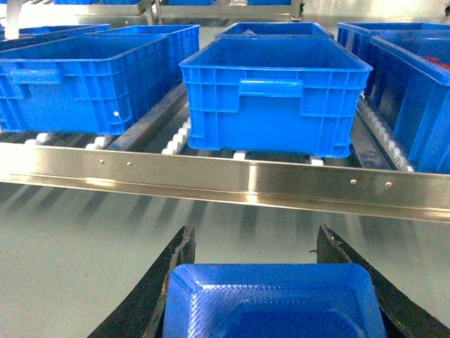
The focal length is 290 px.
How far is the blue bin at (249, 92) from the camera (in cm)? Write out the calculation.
Physical size ≈ 29.1 cm
Opposite edges: (187, 88), (357, 99)
Apparent size = sqrt((357 - 187)^2 + (99 - 88)^2) = 170 px
Distance = focal length * physical size / apparent size = 290 * 29.1 / 170 = 49.6 cm
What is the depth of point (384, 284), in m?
0.07
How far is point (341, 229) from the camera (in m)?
0.83
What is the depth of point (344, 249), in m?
0.07
